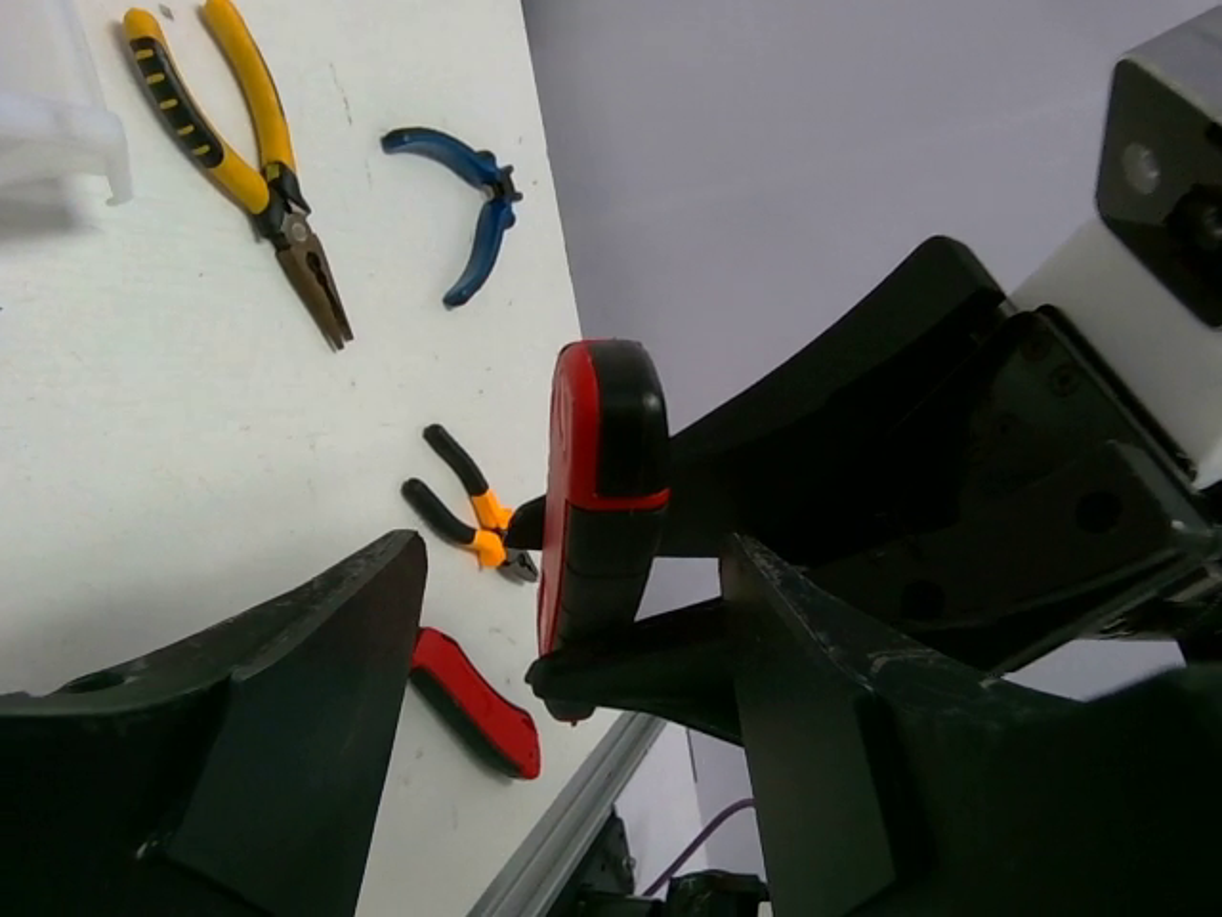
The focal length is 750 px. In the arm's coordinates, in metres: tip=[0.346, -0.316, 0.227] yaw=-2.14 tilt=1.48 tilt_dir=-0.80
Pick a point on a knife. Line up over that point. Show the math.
Knife: pixel (602, 497)
Where the gripper would land: (554, 552)
Gap right in the image ~ -0.029 m, ignoring height (the point only appears right of the landing spot because of the viewpoint)
Gap up in the image ~ -0.003 m
Image right, in the arm's axes = (cos(yaw), sin(yaw)) = (cos(-2.14), sin(-2.14)) = (-0.539, -0.842)
Image up, in the arm's axes = (-sin(yaw), cos(yaw)) = (0.842, -0.539)
Move = gap right * image right + gap up * image up = -0.029 * (-0.539, -0.842) + (-0.003) * (0.842, -0.539) = (0.013, 0.026) m
Goal = tip + move = (0.346, -0.316) + (0.013, 0.026) = (0.359, -0.290) m
Distance to move = sqrt(0.013**2 + 0.026**2) = 0.029 m
Already lined up (within 0.02 m)? 0.029 >= 0.02, so no
